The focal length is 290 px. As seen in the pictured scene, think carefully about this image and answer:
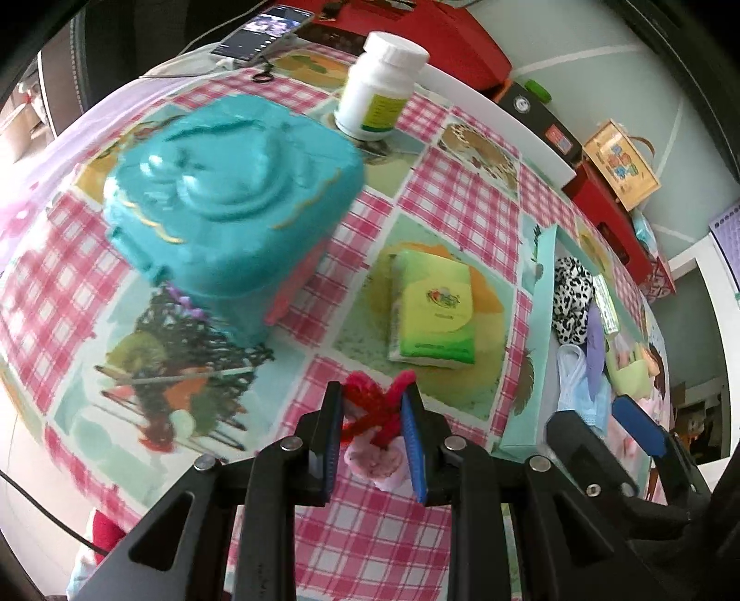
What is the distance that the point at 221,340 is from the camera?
0.132 metres

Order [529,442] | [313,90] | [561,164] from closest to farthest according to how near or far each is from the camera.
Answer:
[529,442] → [313,90] → [561,164]

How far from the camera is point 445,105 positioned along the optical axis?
0.313m

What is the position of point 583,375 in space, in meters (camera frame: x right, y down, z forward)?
(0.173, 0.046, 0.177)

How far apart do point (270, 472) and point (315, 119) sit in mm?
276

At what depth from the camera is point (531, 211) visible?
28.2cm

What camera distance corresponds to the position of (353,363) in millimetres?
152

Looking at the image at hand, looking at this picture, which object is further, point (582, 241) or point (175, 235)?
point (582, 241)

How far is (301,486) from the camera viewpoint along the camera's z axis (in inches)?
2.48

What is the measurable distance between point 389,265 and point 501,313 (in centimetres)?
9.5

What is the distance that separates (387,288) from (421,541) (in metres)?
0.154

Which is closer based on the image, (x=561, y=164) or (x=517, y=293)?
(x=517, y=293)

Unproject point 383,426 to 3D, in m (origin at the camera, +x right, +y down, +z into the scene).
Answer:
(0.006, 0.044, 0.110)

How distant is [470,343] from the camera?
0.497 feet

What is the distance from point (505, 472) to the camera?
6.6 cm

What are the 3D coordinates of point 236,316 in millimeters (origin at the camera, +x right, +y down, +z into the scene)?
(-44, 0, 87)

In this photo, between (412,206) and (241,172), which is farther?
(412,206)

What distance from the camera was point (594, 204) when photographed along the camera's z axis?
0.410 metres

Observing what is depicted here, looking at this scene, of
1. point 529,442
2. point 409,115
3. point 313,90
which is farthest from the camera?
point 409,115

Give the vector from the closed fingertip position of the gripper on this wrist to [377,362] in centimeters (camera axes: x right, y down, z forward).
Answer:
(0.5, -1.0, 2.6)

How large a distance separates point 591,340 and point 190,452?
268 millimetres

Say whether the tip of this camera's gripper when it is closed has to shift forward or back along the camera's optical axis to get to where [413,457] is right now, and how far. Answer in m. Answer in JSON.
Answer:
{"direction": "back", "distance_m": 0.054}

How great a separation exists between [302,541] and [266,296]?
0.379 ft

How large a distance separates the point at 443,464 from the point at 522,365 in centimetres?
14.8

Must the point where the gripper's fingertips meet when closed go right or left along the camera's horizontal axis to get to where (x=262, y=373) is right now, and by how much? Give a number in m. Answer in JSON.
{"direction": "left", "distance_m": 0.053}

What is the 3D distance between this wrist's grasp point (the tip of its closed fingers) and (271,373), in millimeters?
50

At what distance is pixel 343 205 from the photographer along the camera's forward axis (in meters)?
0.088
